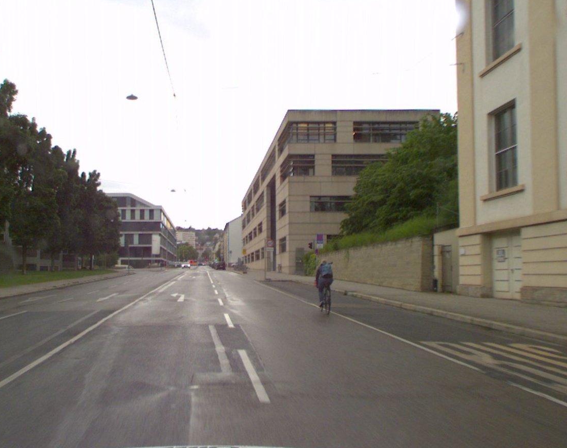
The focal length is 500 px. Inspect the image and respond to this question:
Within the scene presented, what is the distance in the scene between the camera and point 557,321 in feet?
41.6

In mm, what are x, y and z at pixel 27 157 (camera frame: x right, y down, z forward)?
(-22807, -5850, 40983)

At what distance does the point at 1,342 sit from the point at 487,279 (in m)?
17.3

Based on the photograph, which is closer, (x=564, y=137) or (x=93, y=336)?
(x=93, y=336)

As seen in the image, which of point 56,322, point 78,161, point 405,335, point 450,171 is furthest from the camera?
point 78,161

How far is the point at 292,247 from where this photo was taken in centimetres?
5489

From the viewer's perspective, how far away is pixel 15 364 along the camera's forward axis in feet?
22.2

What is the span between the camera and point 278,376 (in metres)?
6.43

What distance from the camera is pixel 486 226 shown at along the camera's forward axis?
65.8ft

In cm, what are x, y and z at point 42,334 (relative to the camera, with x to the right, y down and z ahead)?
(-525, 234, 988)

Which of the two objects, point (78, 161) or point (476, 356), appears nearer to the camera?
point (476, 356)

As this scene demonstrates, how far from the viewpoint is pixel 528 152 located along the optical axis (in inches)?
720

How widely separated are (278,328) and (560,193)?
10404mm

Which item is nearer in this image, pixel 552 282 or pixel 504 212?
pixel 552 282

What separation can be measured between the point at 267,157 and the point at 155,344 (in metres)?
66.9

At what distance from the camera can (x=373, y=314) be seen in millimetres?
15214

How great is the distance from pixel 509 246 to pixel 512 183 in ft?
7.27

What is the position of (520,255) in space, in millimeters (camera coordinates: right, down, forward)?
(7811, 1156, 18872)

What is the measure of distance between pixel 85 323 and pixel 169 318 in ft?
7.07

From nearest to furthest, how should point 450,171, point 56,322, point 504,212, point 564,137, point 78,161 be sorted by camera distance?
point 56,322 < point 564,137 < point 504,212 < point 450,171 < point 78,161

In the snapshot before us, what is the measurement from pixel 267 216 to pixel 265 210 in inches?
120

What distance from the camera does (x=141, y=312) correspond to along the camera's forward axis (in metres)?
14.1

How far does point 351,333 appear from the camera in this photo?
10.7 metres
